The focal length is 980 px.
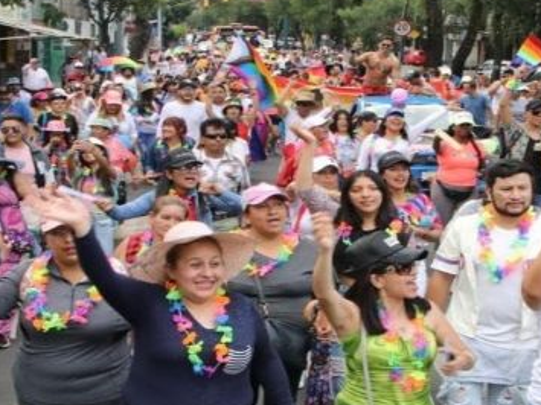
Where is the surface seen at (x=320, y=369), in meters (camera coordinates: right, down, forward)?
(0.26, 0.85, 4.96)

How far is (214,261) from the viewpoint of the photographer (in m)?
3.66

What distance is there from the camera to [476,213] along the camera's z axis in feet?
16.6

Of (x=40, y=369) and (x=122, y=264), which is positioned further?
(x=122, y=264)

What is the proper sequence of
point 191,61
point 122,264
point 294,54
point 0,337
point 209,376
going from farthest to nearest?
point 294,54, point 191,61, point 0,337, point 122,264, point 209,376

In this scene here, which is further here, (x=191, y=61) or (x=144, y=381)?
(x=191, y=61)

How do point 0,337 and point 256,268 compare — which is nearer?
point 256,268

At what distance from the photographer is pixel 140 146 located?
13745 millimetres

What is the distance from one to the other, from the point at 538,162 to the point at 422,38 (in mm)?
38643

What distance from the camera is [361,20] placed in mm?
58839

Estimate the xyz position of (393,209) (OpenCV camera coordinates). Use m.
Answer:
(0.73, 0.04, 5.74)

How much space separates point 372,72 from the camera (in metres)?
17.2

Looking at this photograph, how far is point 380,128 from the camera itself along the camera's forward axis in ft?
33.4

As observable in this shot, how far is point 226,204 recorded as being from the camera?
272 inches

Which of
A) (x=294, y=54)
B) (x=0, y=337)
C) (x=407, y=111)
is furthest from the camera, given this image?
(x=294, y=54)

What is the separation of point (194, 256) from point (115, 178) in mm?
4782

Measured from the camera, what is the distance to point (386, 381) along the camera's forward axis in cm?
391

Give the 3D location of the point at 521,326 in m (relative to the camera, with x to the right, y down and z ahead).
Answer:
(1.27, 0.63, 4.87)

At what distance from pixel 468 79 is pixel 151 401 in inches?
592

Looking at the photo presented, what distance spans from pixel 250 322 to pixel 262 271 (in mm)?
1316

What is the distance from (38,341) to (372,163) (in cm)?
558

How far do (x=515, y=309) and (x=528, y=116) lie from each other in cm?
464

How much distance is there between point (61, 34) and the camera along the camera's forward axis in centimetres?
3082
